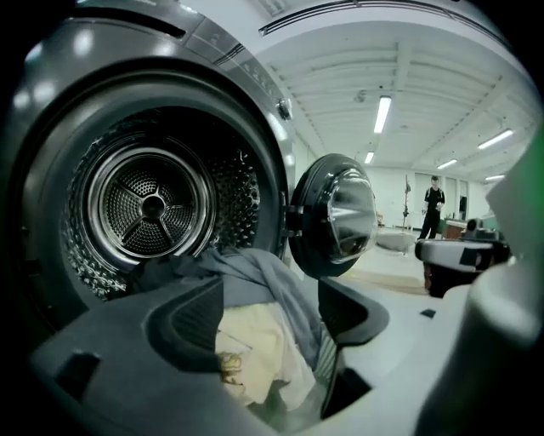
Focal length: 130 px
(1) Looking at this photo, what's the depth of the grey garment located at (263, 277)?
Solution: 20 cm
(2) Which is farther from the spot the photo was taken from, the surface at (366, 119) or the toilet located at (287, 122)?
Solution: not in view
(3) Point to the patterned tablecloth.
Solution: can't see any patterned tablecloth
